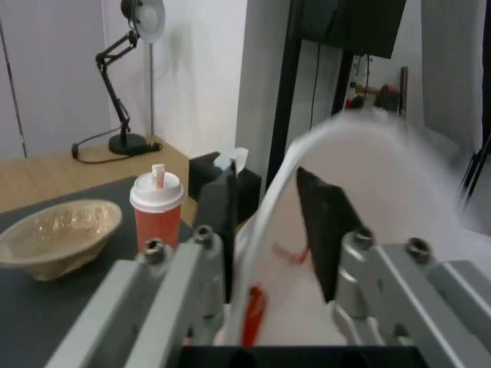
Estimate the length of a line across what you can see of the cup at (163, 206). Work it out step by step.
True span ≈ 7.3 cm
Endpoints: (134, 209), (180, 205)
Apparent span = sqrt((180 - 134)^2 + (209 - 205)^2) = 46 px
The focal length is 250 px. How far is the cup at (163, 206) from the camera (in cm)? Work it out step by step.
Depth = focal length * true span / apparent span = 250 * 7.3 / 46 = 39.7 cm
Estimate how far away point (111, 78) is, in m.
1.33
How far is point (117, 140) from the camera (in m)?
1.01
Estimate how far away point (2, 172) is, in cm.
76.9
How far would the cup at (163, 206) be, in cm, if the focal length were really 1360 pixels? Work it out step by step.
Depth = focal length * true span / apparent span = 1360 * 7.3 / 46 = 215.8 cm
